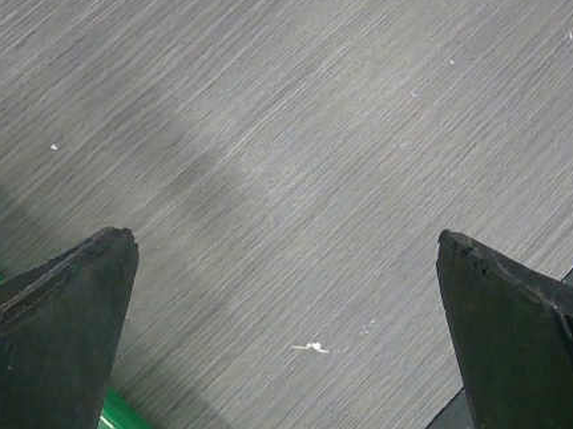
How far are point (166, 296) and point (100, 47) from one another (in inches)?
5.55

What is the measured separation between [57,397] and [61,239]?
7.63 inches

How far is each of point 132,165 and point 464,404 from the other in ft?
0.878

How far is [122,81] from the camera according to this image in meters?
0.277

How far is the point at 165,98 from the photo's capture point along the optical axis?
11.16 inches

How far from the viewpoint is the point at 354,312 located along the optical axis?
33.0 centimetres

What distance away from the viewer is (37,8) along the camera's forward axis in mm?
261

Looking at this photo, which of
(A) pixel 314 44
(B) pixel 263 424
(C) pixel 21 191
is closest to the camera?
(C) pixel 21 191

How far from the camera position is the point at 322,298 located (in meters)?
0.323

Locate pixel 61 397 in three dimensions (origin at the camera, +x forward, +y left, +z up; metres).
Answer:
(0.105, 0.044, -0.036)

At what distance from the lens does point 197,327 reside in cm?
30.6

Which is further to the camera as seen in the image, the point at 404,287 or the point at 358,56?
the point at 404,287

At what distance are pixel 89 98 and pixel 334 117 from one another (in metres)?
0.137

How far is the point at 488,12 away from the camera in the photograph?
326 millimetres

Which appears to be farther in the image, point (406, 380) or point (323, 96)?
point (406, 380)

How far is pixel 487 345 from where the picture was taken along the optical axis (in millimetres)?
114

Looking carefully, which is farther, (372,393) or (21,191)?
(372,393)

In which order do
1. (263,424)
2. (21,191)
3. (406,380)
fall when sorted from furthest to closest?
(406,380) → (263,424) → (21,191)

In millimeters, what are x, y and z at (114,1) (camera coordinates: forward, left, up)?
(270, 91, 113)

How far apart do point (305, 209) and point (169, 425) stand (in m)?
0.147

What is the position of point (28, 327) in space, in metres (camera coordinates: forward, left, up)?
(0.091, 0.044, -0.019)

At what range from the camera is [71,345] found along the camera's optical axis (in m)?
0.108

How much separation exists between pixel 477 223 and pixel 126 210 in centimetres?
22.2
